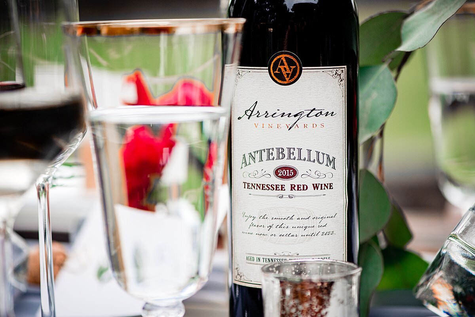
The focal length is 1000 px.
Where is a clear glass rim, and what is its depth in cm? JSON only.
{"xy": [152, 26], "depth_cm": 48.0}
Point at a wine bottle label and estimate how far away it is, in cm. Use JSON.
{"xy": [288, 166], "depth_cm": 56.8}
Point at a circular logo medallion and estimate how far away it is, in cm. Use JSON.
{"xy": [285, 68], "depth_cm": 56.7}
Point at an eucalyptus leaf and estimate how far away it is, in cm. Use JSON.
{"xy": [375, 99], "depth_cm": 61.7}
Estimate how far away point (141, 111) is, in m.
0.483
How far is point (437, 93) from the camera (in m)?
0.771
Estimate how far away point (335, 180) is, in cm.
57.5
